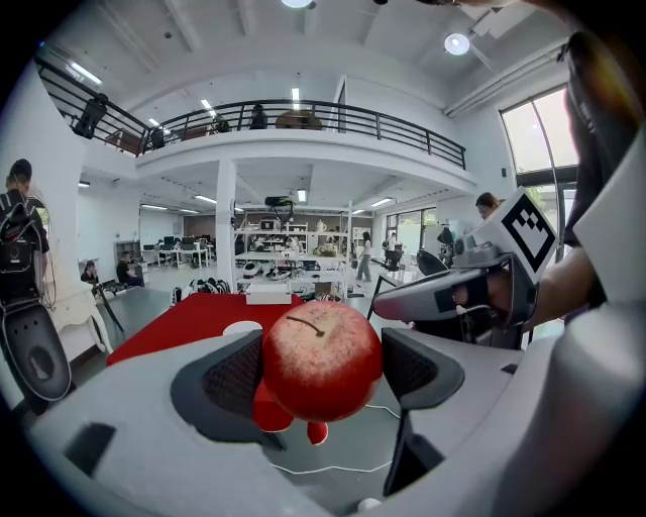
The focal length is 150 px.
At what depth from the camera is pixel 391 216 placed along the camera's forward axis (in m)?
5.86

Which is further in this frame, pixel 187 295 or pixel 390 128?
pixel 390 128

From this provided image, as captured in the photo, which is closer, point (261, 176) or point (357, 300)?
point (357, 300)

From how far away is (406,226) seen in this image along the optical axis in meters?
5.75

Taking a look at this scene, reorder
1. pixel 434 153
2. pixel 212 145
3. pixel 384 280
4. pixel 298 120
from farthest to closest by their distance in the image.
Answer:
1. pixel 434 153
2. pixel 298 120
3. pixel 212 145
4. pixel 384 280

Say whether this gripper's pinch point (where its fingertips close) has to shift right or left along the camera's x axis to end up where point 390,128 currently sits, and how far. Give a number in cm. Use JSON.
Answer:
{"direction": "right", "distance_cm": 138.7}

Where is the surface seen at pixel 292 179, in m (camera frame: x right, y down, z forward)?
(-0.832, -2.092, 3.794)

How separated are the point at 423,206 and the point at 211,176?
6.72 m

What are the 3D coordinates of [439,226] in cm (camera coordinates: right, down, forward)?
(329.6, -85.6, 366.3)

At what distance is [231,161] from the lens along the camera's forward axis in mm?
2050

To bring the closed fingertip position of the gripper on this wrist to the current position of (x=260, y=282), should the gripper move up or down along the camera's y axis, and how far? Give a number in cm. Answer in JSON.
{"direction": "down", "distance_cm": 36.7}

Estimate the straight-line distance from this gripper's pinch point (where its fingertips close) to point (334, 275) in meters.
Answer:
2.84

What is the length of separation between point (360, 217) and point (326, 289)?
3.89m

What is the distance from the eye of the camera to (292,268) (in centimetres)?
274.8

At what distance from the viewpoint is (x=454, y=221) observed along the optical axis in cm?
326.0

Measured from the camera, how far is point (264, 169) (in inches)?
122.36

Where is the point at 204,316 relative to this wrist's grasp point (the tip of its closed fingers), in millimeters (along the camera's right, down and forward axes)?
(-584, 237, 491)

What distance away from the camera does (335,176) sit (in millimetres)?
3380

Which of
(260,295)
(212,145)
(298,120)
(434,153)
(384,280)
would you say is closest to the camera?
(260,295)

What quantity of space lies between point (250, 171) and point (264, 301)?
3.59 meters

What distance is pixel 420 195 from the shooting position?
4.46m

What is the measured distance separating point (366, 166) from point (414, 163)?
3.377ft

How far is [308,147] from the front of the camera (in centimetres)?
216.0

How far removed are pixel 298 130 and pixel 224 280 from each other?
2.75m

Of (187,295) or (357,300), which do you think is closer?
(187,295)

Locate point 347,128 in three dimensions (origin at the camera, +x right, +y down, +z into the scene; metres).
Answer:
(0.464, -2.427, 2.361)

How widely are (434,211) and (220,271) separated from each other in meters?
6.33
